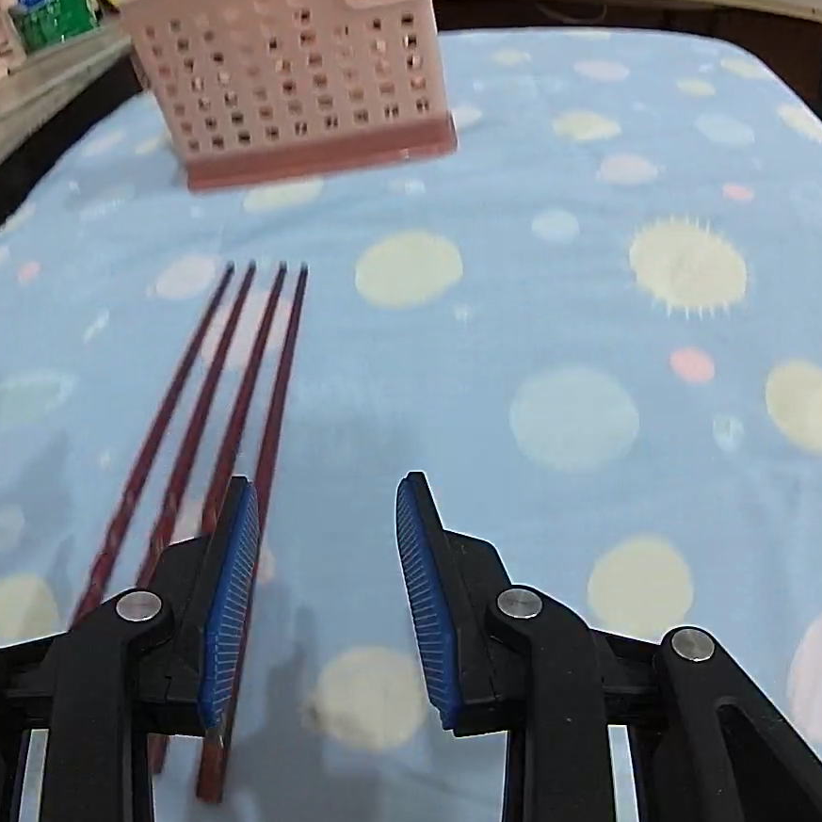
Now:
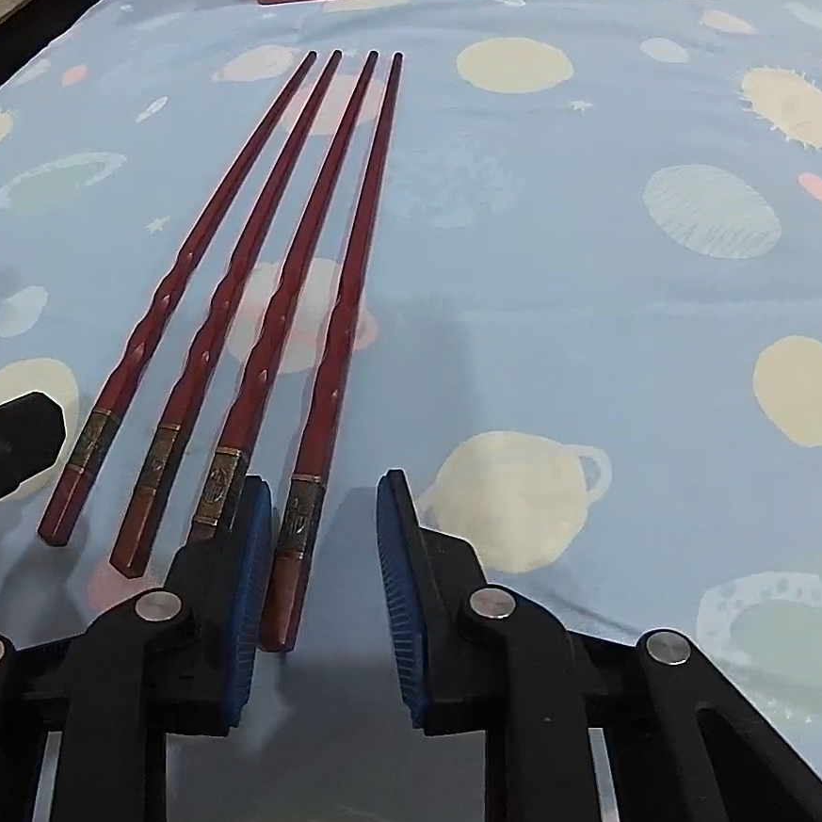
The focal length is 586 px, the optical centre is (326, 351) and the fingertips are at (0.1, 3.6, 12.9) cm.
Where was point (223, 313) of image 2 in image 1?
[158, 553]
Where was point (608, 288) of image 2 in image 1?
[465, 515]
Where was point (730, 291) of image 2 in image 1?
[578, 503]
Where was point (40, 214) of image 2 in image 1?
[11, 433]
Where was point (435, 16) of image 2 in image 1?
[341, 214]
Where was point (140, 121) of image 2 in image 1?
[88, 339]
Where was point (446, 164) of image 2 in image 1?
[338, 396]
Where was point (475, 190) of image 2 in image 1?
[360, 424]
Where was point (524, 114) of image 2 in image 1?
[413, 328]
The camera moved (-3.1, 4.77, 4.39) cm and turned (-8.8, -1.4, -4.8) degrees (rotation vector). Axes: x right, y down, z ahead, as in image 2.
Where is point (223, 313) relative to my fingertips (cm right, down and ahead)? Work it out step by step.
Same point in image 1: (158, 553)
Lens distortion: too large to triangulate
Depth ≈ 16.9 cm
Right of the camera = (x − centre x) × depth ÷ focal length = (223 − 326) × 16.9 ÷ 586 = -3.0 cm
Down from the camera = (y − centre y) × depth ÷ focal length = (313 − 351) × 16.9 ÷ 586 = -1.1 cm
From the fingertips = (right, down, depth) − fingertips = (-3.0, -1.1, 16.9) − (0.1, 3.6, 12.9) = (-3.1, -4.7, 4.0) cm
Would the fingertips close on that exact spot? no
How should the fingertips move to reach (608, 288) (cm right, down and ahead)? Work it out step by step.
Same point in image 1: (465, 515)
Lens distortion: too large to triangulate
Depth ≈ 14.9 cm
Right of the camera ≈ 7.9 cm
Down from the camera ≈ -1.7 cm
From the fingertips = (right, down, depth) − fingertips = (7.9, -1.7, 14.9) − (0.1, 3.6, 12.9) = (7.8, -5.3, 2.0) cm
Would the fingertips close on that exact spot? no
